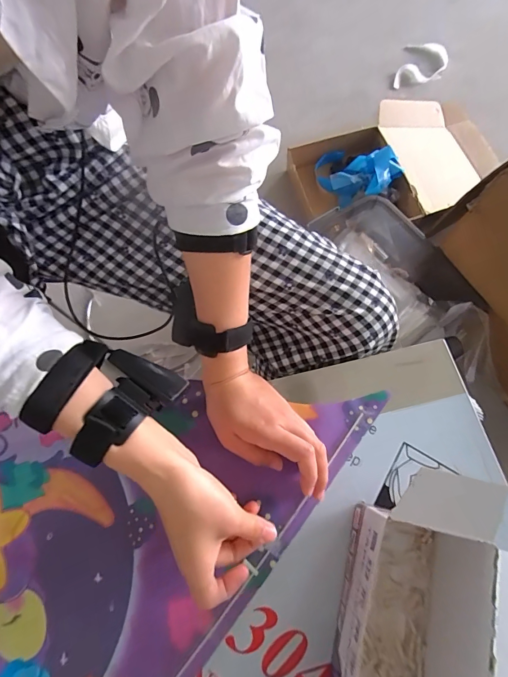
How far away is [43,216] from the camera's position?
0.400m

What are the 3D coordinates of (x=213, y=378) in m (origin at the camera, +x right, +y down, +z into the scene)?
(-0.041, 0.041, 0.365)

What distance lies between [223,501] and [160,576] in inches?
5.46

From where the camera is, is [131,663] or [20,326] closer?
[20,326]

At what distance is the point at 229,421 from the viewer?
33.3 centimetres

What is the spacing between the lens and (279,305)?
0.394 m

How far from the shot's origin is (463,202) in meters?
0.662

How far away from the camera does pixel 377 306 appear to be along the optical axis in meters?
0.389

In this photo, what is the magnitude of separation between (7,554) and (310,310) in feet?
1.290

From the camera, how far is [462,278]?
29.04 inches

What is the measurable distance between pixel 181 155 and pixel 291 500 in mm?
324

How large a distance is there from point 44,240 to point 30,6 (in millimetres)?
274

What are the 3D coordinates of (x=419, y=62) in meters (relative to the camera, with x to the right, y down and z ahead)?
(0.540, -0.903, 1.172)

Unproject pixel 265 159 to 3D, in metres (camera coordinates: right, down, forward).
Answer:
(0.009, -0.141, 0.282)

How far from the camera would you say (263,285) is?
389mm

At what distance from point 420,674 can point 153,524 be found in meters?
0.269

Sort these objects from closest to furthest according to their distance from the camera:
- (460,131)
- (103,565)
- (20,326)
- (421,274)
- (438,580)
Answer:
(20,326)
(438,580)
(103,565)
(421,274)
(460,131)

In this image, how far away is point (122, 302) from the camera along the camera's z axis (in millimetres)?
800

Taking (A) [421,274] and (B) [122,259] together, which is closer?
(B) [122,259]

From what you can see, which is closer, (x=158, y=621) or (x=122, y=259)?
(x=158, y=621)

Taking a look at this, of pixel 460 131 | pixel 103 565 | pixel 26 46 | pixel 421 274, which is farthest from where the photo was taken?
pixel 460 131

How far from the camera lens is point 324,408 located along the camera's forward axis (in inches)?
15.47

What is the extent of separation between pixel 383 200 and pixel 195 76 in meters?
0.688
